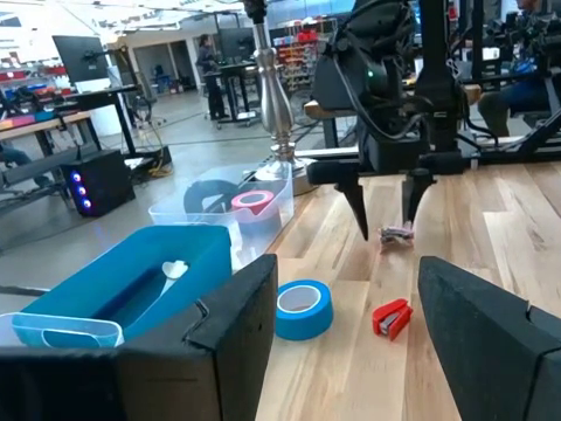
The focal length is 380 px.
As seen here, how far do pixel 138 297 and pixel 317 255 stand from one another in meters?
0.223

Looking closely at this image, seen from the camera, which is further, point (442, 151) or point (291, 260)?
point (442, 151)

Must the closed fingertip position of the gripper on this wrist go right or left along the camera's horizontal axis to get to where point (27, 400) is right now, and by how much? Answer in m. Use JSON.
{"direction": "left", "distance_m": 0.045}

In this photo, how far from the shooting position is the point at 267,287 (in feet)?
0.292

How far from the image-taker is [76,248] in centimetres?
300.5

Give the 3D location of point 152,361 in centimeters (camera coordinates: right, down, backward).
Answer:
(-1.4, 1.7, -4.3)

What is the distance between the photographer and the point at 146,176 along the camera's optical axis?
4.590 m

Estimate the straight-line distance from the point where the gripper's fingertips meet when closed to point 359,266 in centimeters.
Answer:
35.5

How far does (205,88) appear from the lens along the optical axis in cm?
553.7

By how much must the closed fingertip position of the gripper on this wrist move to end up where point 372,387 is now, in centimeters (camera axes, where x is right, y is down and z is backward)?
(5.2, 11.9, -18.2)

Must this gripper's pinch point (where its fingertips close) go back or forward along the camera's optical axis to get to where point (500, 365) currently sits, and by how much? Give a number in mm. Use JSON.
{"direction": "back", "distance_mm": 45}

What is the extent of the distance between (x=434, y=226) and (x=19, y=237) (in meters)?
3.814

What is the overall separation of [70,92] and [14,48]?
2.526 feet

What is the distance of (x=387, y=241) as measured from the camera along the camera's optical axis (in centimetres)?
48.6

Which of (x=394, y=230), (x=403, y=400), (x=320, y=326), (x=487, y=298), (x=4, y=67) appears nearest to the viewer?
(x=487, y=298)

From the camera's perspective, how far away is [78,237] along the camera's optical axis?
3.206 meters

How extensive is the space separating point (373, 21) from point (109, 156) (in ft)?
11.919

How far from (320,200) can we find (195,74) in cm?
525.9

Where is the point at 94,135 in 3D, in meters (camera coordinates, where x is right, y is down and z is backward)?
(-1.763, -0.717, -3.778)

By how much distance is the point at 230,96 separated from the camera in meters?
5.662

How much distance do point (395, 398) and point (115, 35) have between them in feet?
17.230

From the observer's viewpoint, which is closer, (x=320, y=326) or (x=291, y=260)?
(x=320, y=326)

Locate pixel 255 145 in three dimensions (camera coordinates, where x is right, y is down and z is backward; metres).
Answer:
(-0.304, -0.821, -4.873)

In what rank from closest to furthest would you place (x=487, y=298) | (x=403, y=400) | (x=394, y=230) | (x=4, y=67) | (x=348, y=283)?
(x=487, y=298) < (x=403, y=400) < (x=348, y=283) < (x=394, y=230) < (x=4, y=67)

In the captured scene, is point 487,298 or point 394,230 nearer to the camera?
point 487,298

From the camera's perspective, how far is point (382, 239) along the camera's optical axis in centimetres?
48.6

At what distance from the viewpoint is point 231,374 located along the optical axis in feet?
0.223
